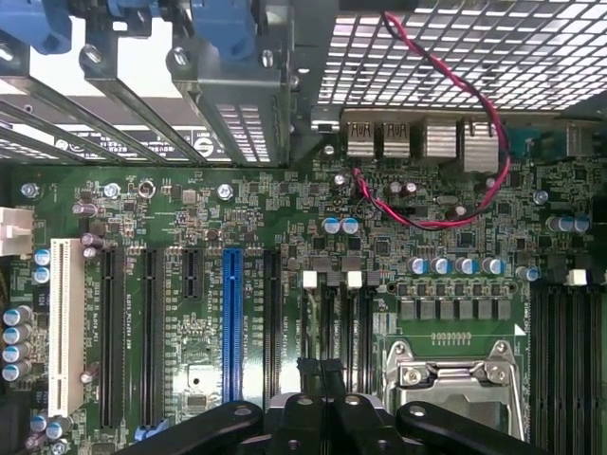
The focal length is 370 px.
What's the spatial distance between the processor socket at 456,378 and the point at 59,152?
Approximately 0.223 m.
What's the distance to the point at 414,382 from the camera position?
Approximately 0.192 m.
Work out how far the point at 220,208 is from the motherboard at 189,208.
Approximately 0.016 m.
